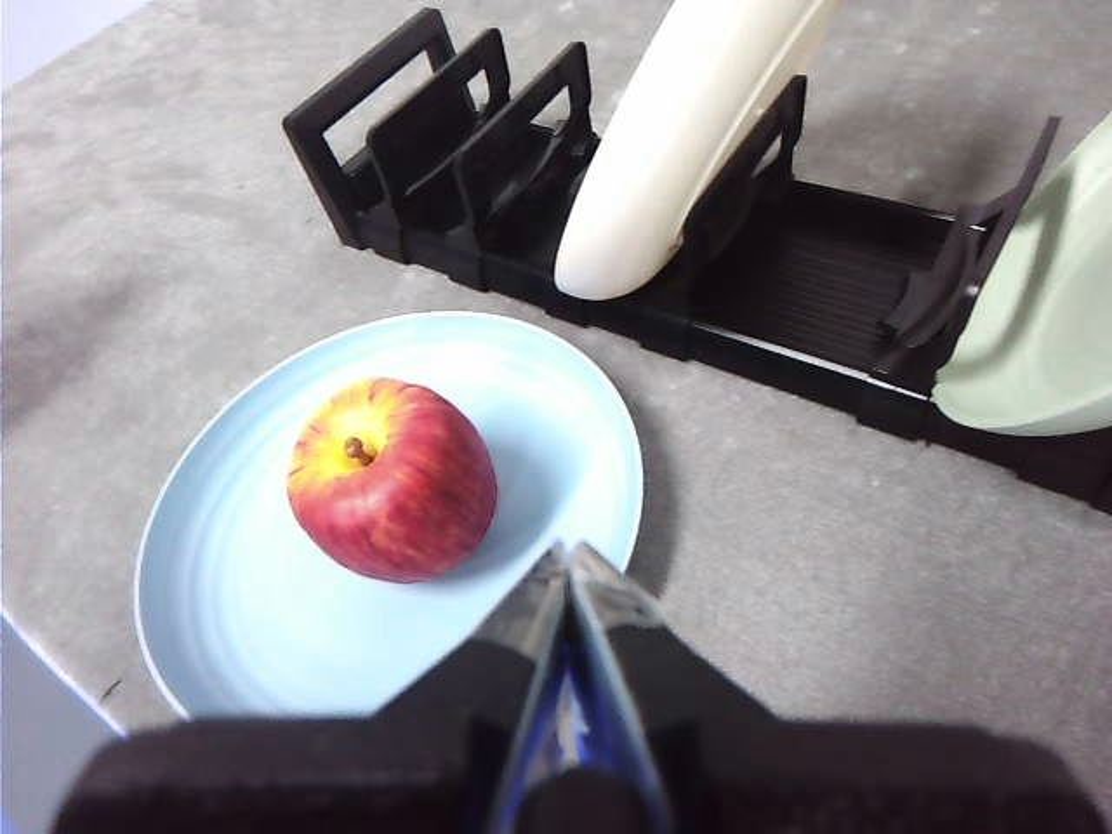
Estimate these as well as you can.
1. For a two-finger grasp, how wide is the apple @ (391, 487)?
About 74 millimetres, judging by the image.
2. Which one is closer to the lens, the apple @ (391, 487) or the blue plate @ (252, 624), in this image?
The nearer one is the apple.
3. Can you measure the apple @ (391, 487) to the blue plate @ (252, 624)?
Approximately 96 millimetres.
